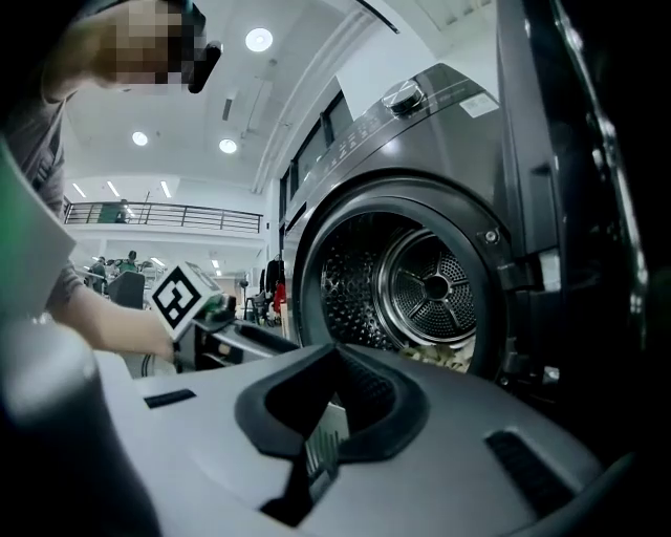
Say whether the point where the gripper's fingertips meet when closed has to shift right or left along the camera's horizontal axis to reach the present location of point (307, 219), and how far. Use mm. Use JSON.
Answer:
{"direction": "left", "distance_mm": 54}

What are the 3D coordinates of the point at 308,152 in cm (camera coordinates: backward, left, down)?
(-347.1, 63.2, -288.4)

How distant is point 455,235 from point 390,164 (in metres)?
0.126

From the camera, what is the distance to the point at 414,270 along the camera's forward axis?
627 mm

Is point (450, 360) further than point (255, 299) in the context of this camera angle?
No

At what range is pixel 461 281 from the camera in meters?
0.472

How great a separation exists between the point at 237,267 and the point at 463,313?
6.301m

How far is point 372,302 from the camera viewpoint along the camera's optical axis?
69.7cm

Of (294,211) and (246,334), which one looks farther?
(294,211)

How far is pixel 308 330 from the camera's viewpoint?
40.9 centimetres

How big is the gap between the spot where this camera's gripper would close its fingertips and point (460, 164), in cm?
21.3

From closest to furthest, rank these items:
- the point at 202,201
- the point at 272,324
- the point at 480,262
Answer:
1. the point at 480,262
2. the point at 272,324
3. the point at 202,201

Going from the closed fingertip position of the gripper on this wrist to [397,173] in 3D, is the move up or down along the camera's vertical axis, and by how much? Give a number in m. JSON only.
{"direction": "up", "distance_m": 0.180}

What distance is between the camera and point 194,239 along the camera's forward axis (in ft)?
12.243

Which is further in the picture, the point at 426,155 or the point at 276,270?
the point at 276,270

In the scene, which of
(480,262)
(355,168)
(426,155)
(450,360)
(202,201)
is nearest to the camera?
(480,262)

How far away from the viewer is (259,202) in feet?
17.510

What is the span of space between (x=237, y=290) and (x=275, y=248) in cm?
202.6

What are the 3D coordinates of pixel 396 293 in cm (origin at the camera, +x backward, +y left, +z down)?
(-69.1, -28.9, 12.1)

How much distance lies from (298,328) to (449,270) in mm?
557

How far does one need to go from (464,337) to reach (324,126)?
4.004m

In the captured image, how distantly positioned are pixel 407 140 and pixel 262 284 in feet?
12.527

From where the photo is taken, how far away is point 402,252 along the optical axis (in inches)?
26.37

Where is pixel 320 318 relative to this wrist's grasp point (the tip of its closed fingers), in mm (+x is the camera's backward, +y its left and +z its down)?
(-332, 32, 95)

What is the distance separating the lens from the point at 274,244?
168.59 inches

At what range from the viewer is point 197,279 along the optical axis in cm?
13.9

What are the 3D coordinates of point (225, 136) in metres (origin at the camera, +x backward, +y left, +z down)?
(-3.195, 3.047, -3.673)
